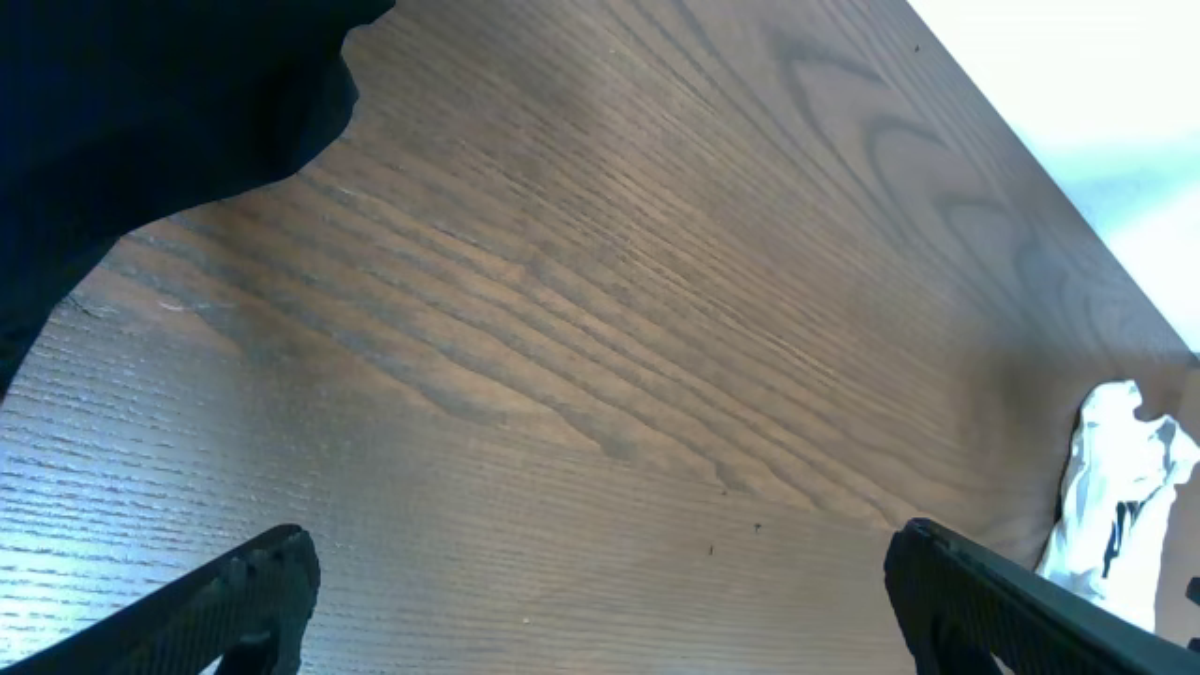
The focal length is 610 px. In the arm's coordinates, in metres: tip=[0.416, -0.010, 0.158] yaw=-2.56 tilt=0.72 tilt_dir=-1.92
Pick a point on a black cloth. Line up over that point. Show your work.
Black cloth: pixel (177, 100)
Going straight down, the gripper lands at: (349, 405)
Gap right in the image: about -0.052 m
Gap up in the image: about 0.082 m
Image right, in the arm's axes = (cos(yaw), sin(yaw)) = (cos(-2.56), sin(-2.56)) = (-0.836, -0.549)
Image up, in the arm's axes = (-sin(yaw), cos(yaw)) = (0.549, -0.836)
Move = gap right * image right + gap up * image up = -0.052 * (-0.836, -0.549) + 0.082 * (0.549, -0.836) = (0.088, -0.040) m
Goal = tip + move = (0.416, -0.010) + (0.088, -0.040) = (0.504, -0.050) m
Distance to move = sqrt(0.088^2 + (-0.040)^2) = 0.097 m
Lined up before the move (within 0.02 m)? 0.097 >= 0.02, so no
